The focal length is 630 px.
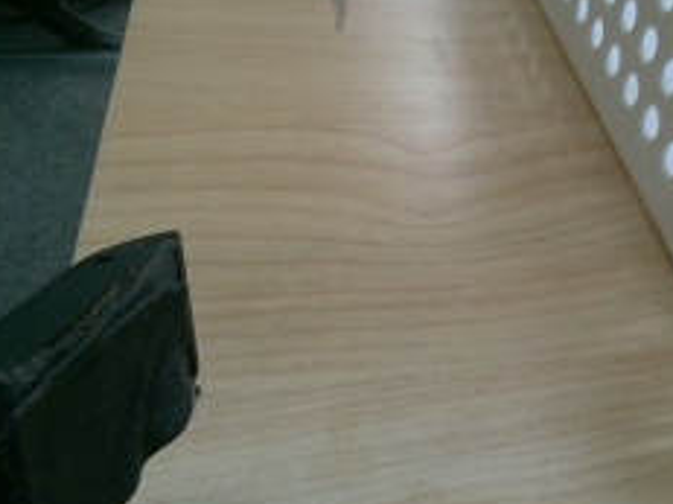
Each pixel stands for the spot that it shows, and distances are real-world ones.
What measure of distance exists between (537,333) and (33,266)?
0.916 m

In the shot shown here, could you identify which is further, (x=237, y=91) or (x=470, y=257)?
(x=237, y=91)

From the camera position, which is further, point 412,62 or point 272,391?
point 412,62

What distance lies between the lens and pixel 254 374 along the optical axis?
141mm

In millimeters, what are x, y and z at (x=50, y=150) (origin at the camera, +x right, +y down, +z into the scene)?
(-448, -164, 1093)

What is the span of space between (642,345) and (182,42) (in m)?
0.172

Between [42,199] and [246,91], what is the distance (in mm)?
914

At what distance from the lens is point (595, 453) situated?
0.421ft

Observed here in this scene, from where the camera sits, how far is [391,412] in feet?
0.443

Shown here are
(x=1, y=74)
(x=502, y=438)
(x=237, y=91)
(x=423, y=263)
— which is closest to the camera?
(x=502, y=438)

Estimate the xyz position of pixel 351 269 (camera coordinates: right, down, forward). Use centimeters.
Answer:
(0.4, 0.4, 15.9)

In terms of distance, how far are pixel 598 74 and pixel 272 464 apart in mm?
153

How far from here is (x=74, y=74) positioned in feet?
3.983

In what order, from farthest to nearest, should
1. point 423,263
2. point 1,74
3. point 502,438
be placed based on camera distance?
1. point 1,74
2. point 423,263
3. point 502,438

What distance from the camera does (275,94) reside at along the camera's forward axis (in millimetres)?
203

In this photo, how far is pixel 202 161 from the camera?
0.183 meters

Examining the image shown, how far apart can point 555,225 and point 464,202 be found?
0.026 metres

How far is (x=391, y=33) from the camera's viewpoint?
0.227 meters

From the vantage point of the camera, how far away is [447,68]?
0.214m

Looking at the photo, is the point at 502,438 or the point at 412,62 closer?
the point at 502,438

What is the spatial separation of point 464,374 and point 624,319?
45 mm

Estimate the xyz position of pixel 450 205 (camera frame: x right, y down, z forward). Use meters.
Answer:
(0.032, -0.013, 0.173)

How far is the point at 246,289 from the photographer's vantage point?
0.155 metres
